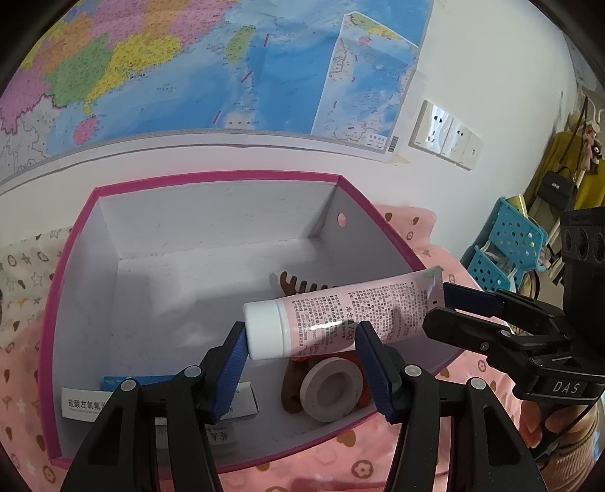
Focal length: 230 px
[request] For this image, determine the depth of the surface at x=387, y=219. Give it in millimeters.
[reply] Around 383 mm.
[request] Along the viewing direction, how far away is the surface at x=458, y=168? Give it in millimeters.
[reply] About 398 mm from the camera.
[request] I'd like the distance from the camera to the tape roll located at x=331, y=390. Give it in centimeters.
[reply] It's about 18.9 cm away.
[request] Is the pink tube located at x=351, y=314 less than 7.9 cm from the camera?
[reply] no
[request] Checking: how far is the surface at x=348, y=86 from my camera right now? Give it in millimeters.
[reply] Around 221 mm.
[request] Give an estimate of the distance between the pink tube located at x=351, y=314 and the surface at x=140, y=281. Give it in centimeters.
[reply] That's roughly 23.5 cm.
